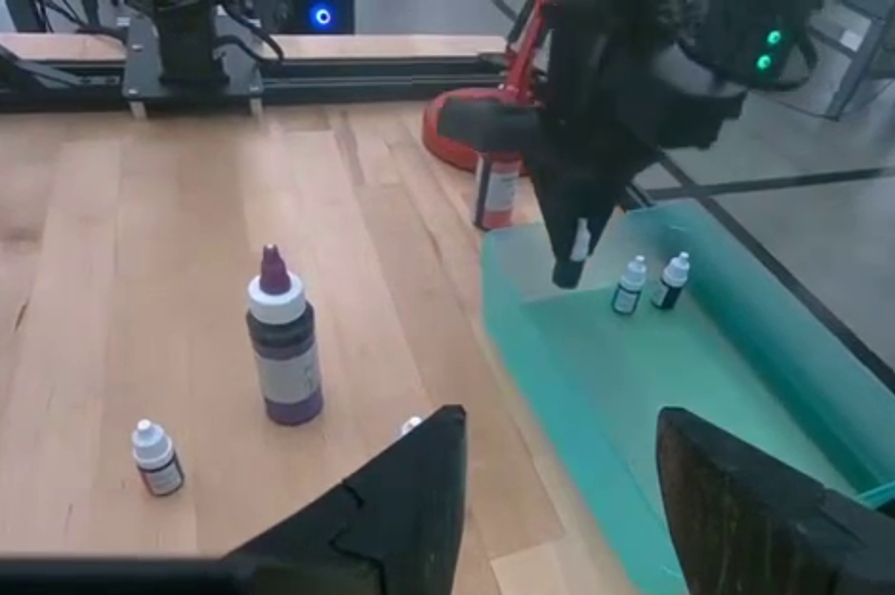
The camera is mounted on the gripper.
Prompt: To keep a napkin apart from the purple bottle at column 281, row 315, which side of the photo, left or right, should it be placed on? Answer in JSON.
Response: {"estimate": "right"}

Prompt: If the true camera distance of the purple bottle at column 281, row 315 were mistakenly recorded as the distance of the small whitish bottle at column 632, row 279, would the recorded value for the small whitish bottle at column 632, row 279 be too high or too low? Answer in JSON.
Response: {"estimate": "too low"}

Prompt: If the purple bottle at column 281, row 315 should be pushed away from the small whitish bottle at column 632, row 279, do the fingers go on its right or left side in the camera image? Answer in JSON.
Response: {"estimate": "right"}

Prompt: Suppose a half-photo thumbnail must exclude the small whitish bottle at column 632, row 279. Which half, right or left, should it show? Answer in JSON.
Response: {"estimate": "left"}

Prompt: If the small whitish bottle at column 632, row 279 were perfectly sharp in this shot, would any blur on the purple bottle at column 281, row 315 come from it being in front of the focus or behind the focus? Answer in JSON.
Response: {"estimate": "in front of the focus"}

